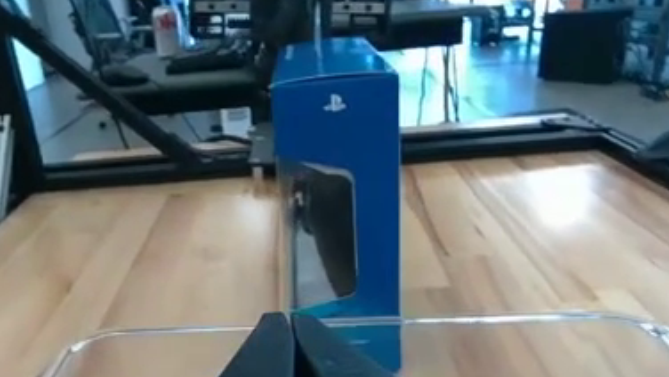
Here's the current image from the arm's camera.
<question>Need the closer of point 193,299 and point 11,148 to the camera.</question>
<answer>Point 193,299.</answer>
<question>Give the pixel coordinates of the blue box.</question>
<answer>337,180</answer>
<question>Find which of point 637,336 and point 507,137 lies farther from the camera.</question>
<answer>Point 507,137.</answer>
